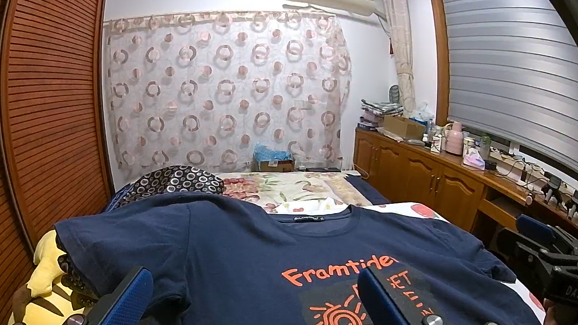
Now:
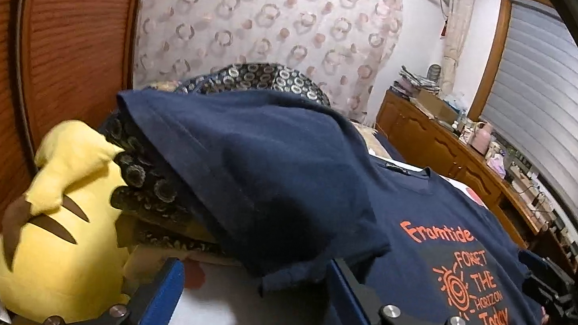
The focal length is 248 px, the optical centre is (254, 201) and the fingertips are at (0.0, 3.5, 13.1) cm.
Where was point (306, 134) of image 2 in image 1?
[152, 229]
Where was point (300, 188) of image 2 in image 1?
[128, 266]
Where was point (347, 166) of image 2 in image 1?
[166, 245]
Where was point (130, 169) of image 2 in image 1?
[62, 264]
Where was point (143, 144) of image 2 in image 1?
[66, 251]
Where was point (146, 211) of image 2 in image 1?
[75, 286]
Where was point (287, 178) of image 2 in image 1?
[122, 261]
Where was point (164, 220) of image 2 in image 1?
[83, 291]
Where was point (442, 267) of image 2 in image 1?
[327, 304]
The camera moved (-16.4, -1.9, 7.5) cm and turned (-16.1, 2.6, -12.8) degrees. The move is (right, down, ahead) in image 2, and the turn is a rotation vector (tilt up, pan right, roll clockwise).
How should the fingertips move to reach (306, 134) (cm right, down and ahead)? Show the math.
Same point in image 1: (152, 229)
Lens distortion: too large to triangulate
Depth by eye ≈ 17.6 cm
Right of the camera ≈ 3.9 cm
Down from the camera ≈ -4.9 cm
Offset = (right, down, depth) - fingertips = (3.9, -4.9, 17.6) - (0.0, 3.5, 13.1) = (3.9, -8.4, 4.5) cm
Is that point where the fingertips would close? no
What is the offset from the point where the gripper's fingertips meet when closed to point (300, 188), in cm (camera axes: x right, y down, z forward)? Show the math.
Same point in image 1: (128, 266)
Lens distortion: too large to triangulate
Depth by eye ≈ 13.6 cm
Right of the camera = (x - centre x) × depth / focal length = (300 - 254) × 13.6 / 248 = 2.5 cm
Down from the camera = (y - centre y) × depth / focal length = (188 - 201) × 13.6 / 248 = -0.7 cm
Offset = (right, down, depth) - fingertips = (2.5, -0.7, 13.6) - (0.0, 3.5, 13.1) = (2.5, -4.2, 0.5) cm
Is that point where the fingertips would close? no
